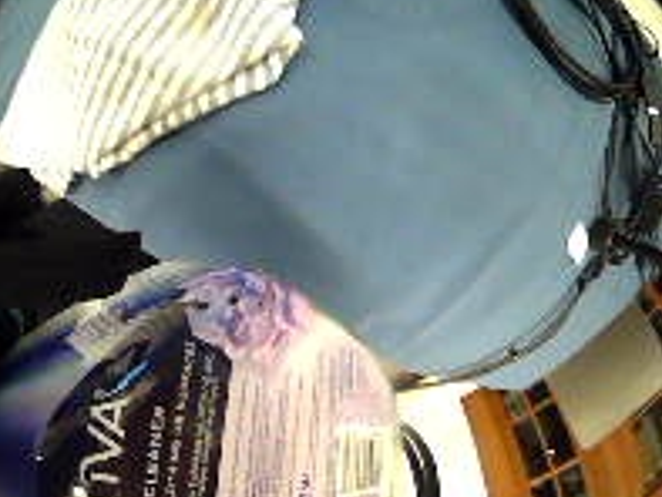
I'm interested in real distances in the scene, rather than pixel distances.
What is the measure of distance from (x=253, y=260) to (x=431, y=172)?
134mm

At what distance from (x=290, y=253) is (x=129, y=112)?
0.463ft

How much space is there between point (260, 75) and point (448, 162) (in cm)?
11.6

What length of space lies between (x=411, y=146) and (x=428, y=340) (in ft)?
0.58

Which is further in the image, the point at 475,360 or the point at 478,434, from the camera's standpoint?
the point at 478,434

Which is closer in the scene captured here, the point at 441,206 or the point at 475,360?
the point at 441,206

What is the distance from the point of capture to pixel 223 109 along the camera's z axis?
0.422 ft

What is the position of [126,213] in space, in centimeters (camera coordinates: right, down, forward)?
(-15.1, -3.3, 15.4)

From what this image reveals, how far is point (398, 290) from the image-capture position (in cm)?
19.7

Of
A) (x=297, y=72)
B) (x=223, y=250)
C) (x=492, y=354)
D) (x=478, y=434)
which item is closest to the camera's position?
(x=297, y=72)

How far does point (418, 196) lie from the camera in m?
0.16

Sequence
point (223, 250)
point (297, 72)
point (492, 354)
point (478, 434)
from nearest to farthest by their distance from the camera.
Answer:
point (297, 72), point (223, 250), point (492, 354), point (478, 434)

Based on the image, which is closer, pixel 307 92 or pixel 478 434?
pixel 307 92

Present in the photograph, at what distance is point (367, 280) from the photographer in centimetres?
19.2

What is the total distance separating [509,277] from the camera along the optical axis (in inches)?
7.56

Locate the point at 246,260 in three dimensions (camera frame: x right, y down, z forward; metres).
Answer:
(-0.062, 0.008, 0.181)

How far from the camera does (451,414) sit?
113.3 centimetres

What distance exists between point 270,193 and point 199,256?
7.7cm

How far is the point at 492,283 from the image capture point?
195 millimetres

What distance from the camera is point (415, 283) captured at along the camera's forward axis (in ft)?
0.64

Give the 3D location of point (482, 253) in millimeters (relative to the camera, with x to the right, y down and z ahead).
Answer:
(115, 0, 180)

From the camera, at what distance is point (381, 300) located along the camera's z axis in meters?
0.20

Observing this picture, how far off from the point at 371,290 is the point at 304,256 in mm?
60
